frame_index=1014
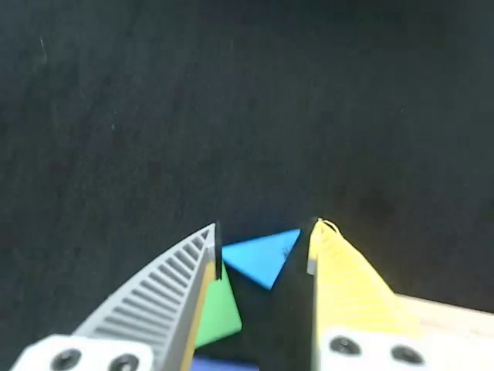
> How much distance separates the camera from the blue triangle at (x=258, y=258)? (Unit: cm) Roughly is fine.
18 cm
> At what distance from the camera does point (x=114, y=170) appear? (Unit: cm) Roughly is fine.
18 cm
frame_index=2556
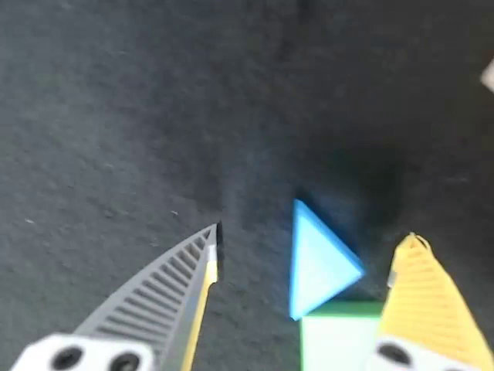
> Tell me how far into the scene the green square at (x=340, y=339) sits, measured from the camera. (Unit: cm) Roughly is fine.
13 cm
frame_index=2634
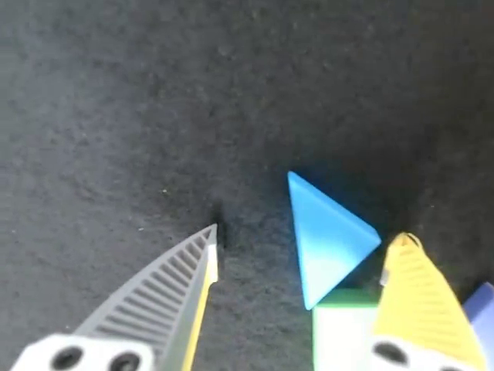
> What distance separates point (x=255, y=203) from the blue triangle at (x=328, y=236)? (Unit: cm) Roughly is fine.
2 cm
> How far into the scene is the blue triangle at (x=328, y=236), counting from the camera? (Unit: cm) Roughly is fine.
10 cm
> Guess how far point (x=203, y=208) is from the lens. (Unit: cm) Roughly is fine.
10 cm
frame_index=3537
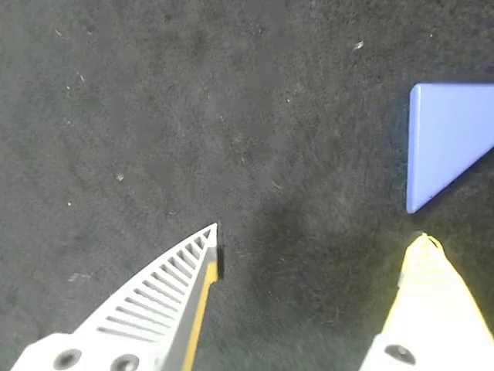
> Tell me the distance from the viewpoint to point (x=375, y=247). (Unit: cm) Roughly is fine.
13 cm
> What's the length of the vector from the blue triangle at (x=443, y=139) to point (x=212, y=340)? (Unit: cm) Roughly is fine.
11 cm
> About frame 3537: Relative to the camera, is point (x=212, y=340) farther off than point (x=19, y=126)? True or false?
false
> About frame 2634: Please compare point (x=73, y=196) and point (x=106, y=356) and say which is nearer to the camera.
point (x=106, y=356)
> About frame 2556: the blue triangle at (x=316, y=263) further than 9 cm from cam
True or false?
true
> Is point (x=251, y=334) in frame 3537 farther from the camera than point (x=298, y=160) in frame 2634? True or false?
true
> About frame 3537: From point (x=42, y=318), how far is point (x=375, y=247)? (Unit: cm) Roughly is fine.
14 cm
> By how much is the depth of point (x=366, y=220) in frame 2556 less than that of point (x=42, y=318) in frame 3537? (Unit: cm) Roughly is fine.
3 cm
